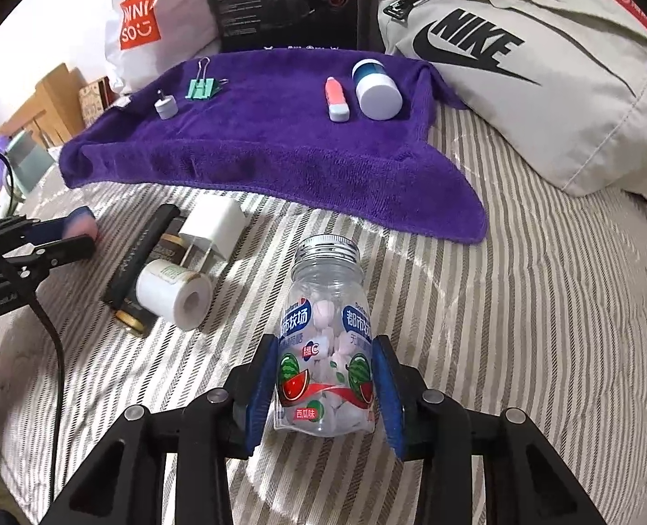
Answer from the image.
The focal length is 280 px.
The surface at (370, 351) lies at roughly 100 millimetres from the camera.
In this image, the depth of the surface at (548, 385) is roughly 103 millimetres.
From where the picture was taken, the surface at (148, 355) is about 125 millimetres away.
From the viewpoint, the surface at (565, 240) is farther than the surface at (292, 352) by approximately 54 millimetres.
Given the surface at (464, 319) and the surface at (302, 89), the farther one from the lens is the surface at (302, 89).
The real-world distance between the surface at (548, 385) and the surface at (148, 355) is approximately 214 millimetres.
